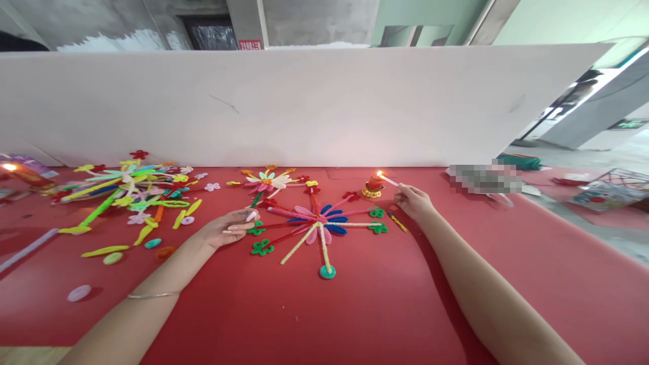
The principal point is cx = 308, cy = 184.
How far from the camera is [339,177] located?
55.8 cm

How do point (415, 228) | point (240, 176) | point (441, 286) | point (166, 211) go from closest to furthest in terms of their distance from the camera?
point (441, 286) < point (415, 228) < point (166, 211) < point (240, 176)

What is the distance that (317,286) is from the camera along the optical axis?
0.870 ft

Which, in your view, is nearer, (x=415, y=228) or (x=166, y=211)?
(x=415, y=228)

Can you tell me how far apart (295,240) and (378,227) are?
18.7 cm

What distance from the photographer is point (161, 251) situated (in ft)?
1.062

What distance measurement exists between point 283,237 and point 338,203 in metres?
0.178

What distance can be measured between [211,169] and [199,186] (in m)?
0.132

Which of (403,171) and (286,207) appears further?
(403,171)

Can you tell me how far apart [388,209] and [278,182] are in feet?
1.064

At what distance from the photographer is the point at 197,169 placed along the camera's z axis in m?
0.628

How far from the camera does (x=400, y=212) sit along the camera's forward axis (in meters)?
0.412

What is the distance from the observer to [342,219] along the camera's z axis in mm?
386

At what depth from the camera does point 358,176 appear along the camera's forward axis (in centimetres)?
56.1

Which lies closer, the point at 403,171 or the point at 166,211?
the point at 166,211

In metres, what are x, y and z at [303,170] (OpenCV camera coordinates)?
(-0.018, -0.067, 0.586)

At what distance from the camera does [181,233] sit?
37.3 centimetres

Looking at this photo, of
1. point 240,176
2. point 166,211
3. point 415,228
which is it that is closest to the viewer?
point 415,228

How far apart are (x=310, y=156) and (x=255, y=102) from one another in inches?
11.30

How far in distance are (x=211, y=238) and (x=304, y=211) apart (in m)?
0.202

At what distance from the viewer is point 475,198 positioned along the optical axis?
0.457 metres

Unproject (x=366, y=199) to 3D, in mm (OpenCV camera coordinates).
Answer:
(161, 57, 457)

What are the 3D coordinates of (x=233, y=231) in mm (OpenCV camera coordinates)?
(-135, 111, 294)
